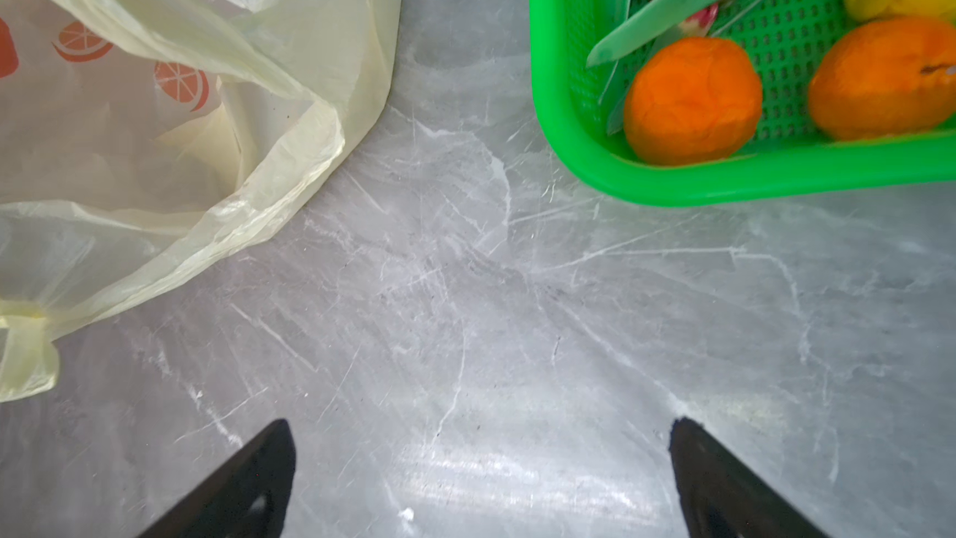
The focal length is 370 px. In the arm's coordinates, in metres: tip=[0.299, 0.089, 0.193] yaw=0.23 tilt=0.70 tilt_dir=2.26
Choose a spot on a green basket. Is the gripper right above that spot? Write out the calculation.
Green basket: at (559, 77)
Spot straight below the gripper: (572, 339)
Error right in the image: about 0.010 m, ignoring height (the point only appears left of the landing spot because of the viewpoint)
Error up in the image: about 0.134 m
Image right, in the arm's axes = (cos(yaw), sin(yaw)) = (cos(0.23), sin(0.23)) = (0.974, 0.228)
Image up, in the arm's axes = (-sin(yaw), cos(yaw)) = (-0.228, 0.974)
Move = error right * image right + error up * image up = 0.010 * (0.974, 0.228) + 0.134 * (-0.228, 0.974) = (-0.021, 0.133) m
Target = tip + move = (0.299, 0.089) + (-0.021, 0.133) = (0.278, 0.222) m
Length of the move = sqrt((-0.021)^2 + 0.133^2) = 0.135 m
Lined up (within 0.02 m)? 0.135 >= 0.02, so no
